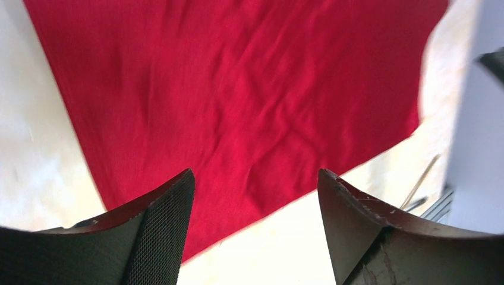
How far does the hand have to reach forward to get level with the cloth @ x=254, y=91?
11.2 centimetres.
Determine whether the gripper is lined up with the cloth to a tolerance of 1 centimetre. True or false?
False.
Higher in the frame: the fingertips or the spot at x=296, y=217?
The fingertips.
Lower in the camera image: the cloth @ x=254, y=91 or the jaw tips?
The jaw tips.
